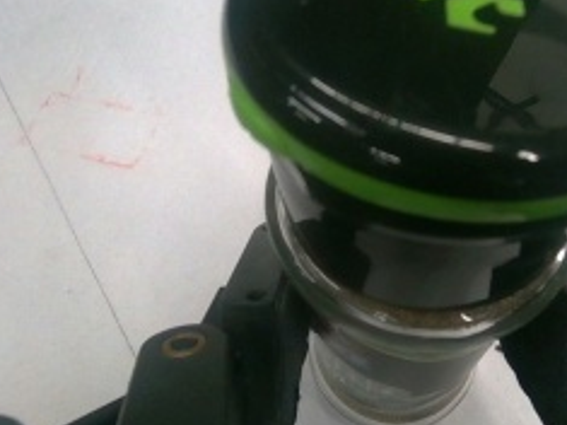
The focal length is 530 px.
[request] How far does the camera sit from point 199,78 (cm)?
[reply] 19.3 centimeters from the camera.
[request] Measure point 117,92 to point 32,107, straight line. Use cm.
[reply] approx 2.9 centimeters
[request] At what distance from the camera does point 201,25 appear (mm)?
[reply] Approximately 207 millimeters.
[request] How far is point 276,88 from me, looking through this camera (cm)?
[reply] I'd say 3.7 centimeters.
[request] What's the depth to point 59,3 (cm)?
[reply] 22.2 centimeters or so.
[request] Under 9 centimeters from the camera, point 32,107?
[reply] no
